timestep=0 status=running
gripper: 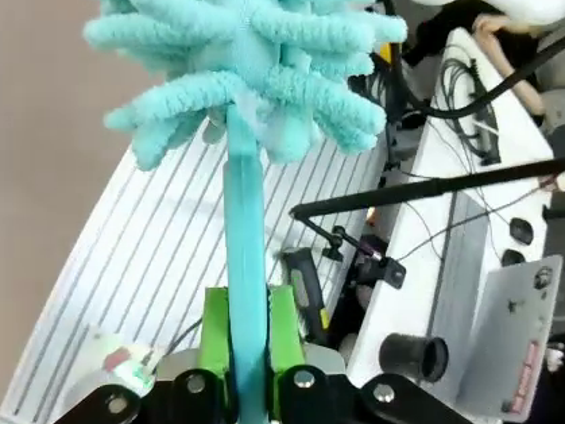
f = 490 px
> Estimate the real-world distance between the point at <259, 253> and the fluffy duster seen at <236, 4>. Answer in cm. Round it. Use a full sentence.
The actual distance between the point at <259, 253> and the fluffy duster seen at <236, 4> is close to 6 cm.
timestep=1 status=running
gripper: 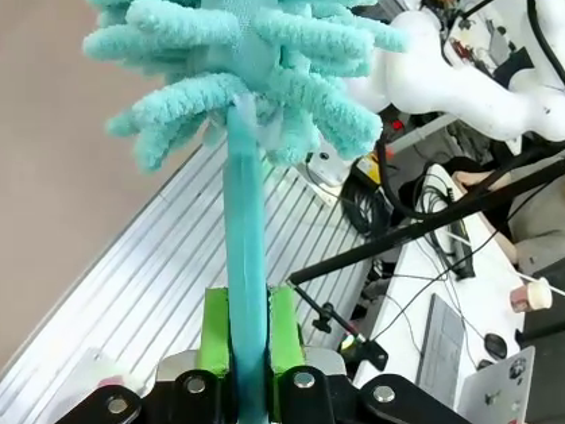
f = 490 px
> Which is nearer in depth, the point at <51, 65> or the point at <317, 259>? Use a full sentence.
In the comparison between the point at <51, 65> and the point at <317, 259>, the closer to the camera is the point at <51, 65>.
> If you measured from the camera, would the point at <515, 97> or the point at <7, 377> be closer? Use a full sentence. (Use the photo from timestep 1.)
Of the point at <515, 97> and the point at <7, 377>, the one in front from the camera's view is the point at <7, 377>.
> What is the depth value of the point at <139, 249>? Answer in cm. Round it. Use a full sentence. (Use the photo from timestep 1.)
Seen from the camera, the point at <139, 249> lies at a depth of 80 cm.
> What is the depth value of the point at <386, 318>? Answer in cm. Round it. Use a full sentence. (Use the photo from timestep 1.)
The distance from the camera to the point at <386, 318> is 99 cm.
